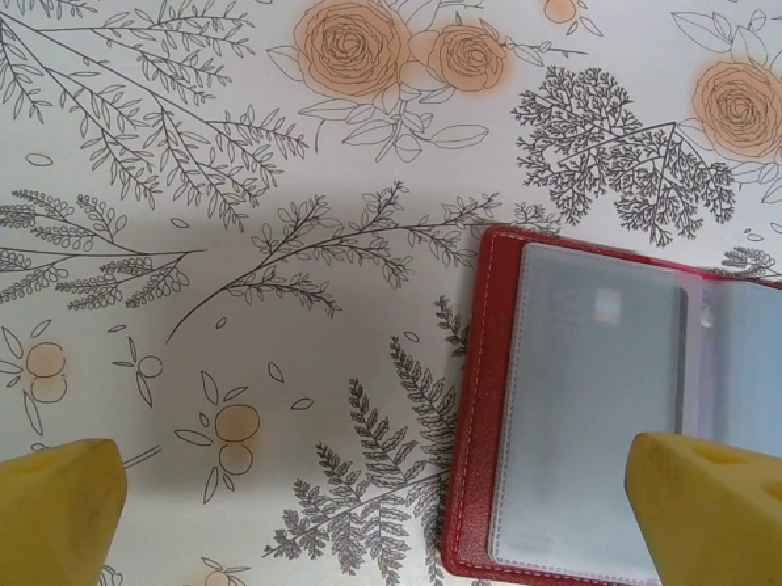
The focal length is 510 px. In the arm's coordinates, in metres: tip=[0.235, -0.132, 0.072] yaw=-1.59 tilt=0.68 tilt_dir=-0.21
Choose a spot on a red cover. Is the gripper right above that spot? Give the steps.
Red cover: pixel (465, 553)
Spot straight below the gripper: (345, 430)
Gap right in the picture ≈ 0.034 m
Gap up in the picture ≈ -0.034 m
Picture right, in the arm's axes = (cos(yaw), sin(yaw)) = (cos(-1.59), sin(-1.59)) = (-0.019, -1.000)
Picture up, in the arm's axes = (-sin(yaw), cos(yaw)) = (1.000, -0.019)
Move = gap right × picture right + gap up × picture up = 0.034 × (-0.019, -1.000) + (-0.034) × (1.000, -0.019) = (-0.035, -0.033) m
Goal = tip + move = (0.235, -0.132) + (-0.035, -0.033) = (0.200, -0.165) m
Length of the move = √((-0.035)² + (-0.033)²) = 0.048 m
Lined up (within 0.02 m)? 0.048 ≥ 0.02, so no
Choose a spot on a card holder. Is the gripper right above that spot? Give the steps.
Card holder: pixel (602, 346)
Spot straight below the gripper: (345, 430)
Gap right in the picture ≈ 0.085 m
Gap up in the picture ≈ 0.024 m
Picture right, in the arm's axes = (cos(yaw), sin(yaw)) = (cos(-1.59), sin(-1.59)) = (-0.019, -1.000)
Picture up, in the arm's axes = (-sin(yaw), cos(yaw)) = (1.000, -0.019)
Move = gap right × picture right + gap up × picture up = 0.085 × (-0.019, -1.000) + 0.024 × (1.000, -0.019) = (0.022, -0.085) m
Goal = tip + move = (0.235, -0.132) + (0.022, -0.085) = (0.257, -0.217) m
Length of the move = √(0.022² + (-0.085)²) = 0.088 m
Lined up (within 0.02 m)? 0.088 ≥ 0.02, so no
